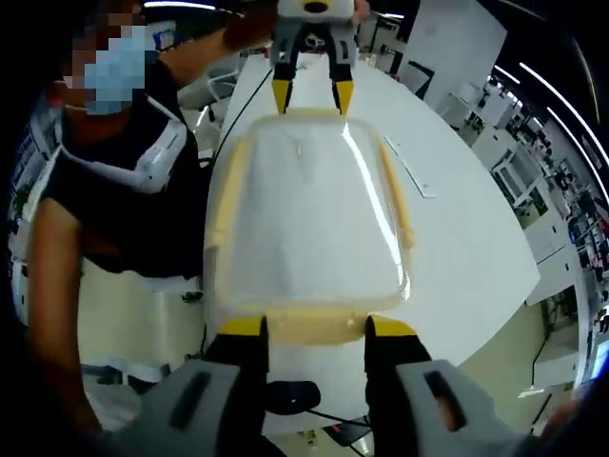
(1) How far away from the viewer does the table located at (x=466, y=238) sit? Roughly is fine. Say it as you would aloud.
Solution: Forty-seven centimetres
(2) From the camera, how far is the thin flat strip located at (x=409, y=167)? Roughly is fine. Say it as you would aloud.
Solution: Fifty-eight centimetres
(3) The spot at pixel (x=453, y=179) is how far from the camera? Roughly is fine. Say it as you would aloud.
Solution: Sixty centimetres
